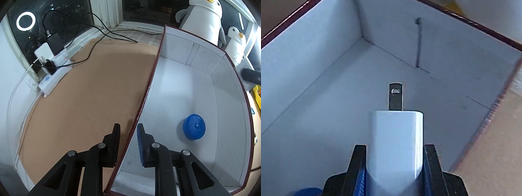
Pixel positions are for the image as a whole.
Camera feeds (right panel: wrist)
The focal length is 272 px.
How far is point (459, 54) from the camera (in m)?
0.246
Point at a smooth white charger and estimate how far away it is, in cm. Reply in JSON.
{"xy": [395, 151], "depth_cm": 10.2}
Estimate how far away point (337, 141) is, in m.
0.264
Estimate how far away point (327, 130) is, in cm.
27.1
